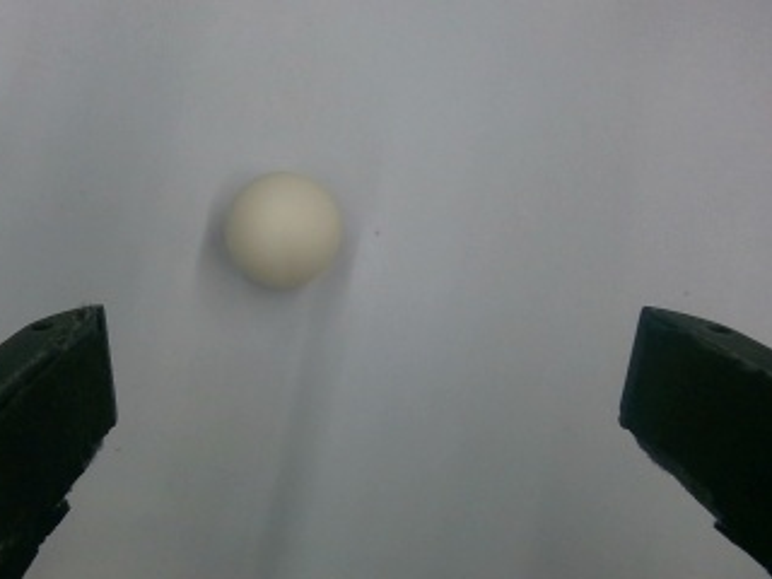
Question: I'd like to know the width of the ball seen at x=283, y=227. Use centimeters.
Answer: Maybe 4.1cm.

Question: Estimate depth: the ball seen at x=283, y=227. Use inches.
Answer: It's about 6.7in away.

